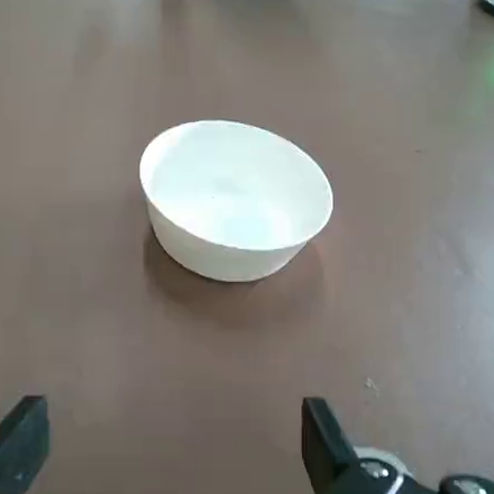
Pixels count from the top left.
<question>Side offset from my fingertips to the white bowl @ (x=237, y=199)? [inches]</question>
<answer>Estimate: 1.3 inches to the right.</answer>
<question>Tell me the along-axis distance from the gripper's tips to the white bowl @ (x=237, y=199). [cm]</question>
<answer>Roughly 17.5 centimetres ahead of the tips.</answer>
